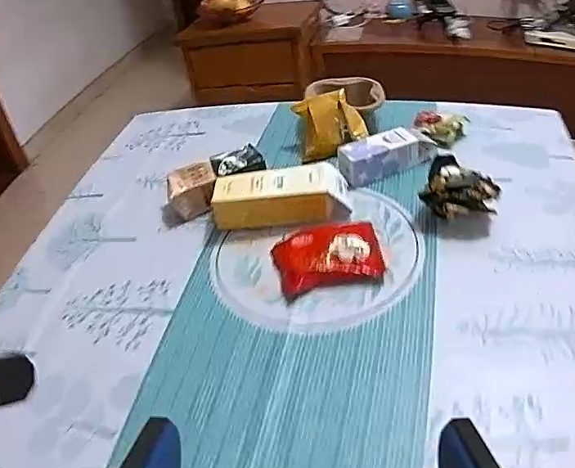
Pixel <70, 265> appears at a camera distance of 0.52 m.
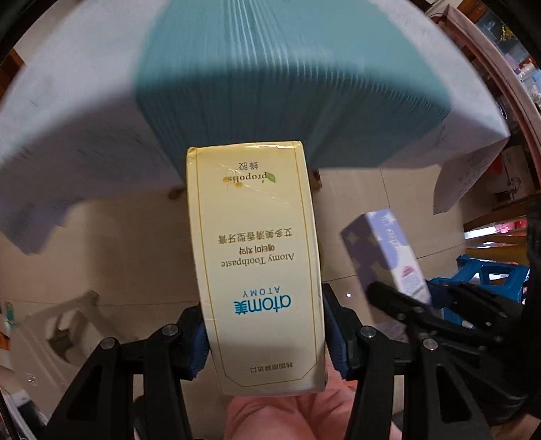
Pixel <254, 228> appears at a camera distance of 0.08 m.
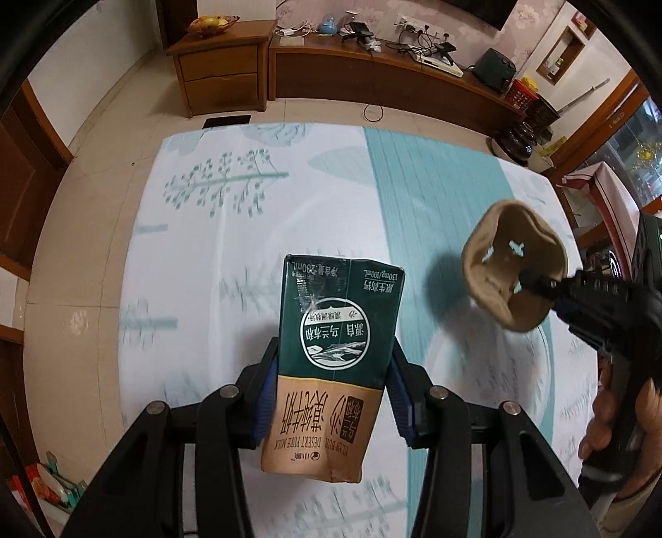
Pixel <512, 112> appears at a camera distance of 1.15 m.
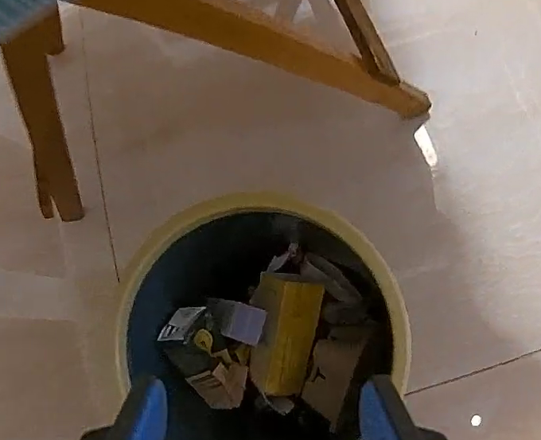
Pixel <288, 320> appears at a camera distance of 0.45 m.
